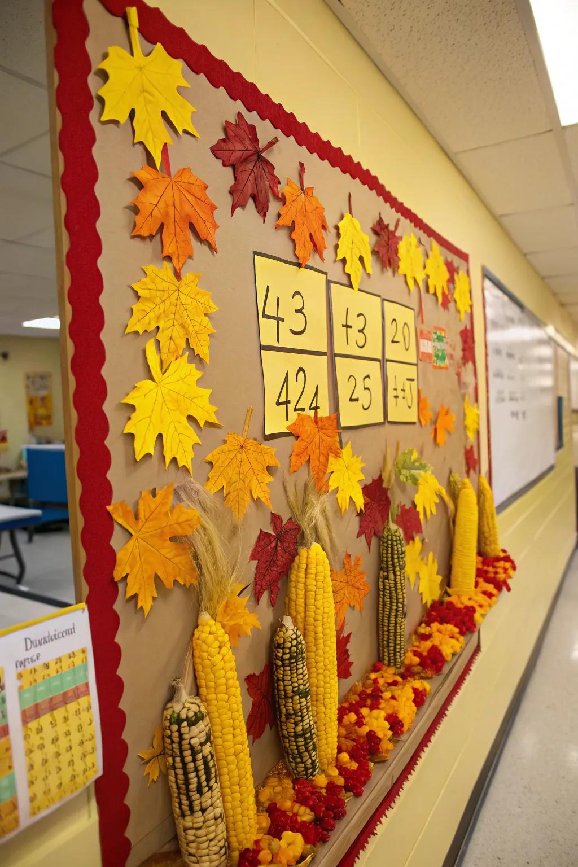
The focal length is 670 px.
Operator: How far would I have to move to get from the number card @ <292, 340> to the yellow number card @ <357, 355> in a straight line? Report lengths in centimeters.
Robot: 16.7 centimetres.
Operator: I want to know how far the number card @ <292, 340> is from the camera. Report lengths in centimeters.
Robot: 76.2 centimetres.
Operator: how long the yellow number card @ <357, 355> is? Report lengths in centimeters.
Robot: 18.9 centimetres.
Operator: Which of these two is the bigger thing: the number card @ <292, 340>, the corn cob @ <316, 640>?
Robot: The corn cob.
